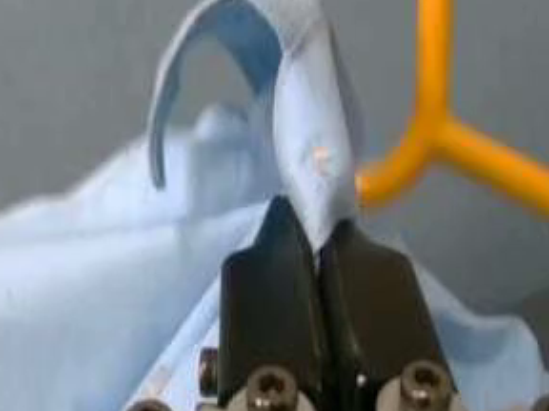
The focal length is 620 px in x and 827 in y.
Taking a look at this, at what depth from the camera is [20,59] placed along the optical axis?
19.20 inches

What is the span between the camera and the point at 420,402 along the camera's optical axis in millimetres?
93

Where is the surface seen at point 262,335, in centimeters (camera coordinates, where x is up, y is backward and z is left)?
(-1.7, -10.8, 0.2)

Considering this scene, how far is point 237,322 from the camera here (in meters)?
0.11

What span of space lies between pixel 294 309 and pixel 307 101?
0.04 metres

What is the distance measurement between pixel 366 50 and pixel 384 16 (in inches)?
0.98

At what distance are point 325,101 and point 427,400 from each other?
61 mm

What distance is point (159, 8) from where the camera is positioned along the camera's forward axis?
1.623 ft

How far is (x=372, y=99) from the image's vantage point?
55.4cm

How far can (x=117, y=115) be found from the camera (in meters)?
0.52

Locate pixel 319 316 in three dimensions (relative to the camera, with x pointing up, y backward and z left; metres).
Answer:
(-0.015, -0.115, -0.008)

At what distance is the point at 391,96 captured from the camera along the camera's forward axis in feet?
1.83

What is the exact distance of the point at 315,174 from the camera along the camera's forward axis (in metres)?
0.13

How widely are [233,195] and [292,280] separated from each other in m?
0.05

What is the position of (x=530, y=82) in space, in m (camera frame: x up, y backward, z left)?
(0.082, -0.577, -0.230)

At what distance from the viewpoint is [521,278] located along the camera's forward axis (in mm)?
643
